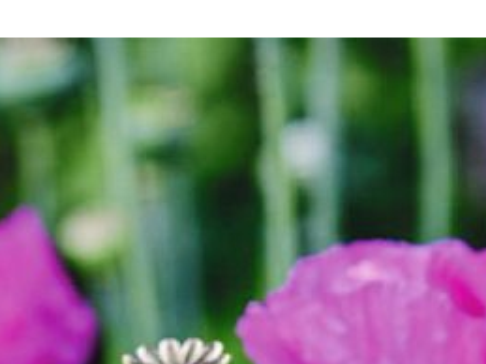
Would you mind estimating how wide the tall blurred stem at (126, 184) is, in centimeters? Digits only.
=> 1.0
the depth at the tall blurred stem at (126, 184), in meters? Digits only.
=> 1.016
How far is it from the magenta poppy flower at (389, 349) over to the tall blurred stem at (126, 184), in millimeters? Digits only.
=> 326
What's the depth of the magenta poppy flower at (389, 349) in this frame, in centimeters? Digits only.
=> 70.6
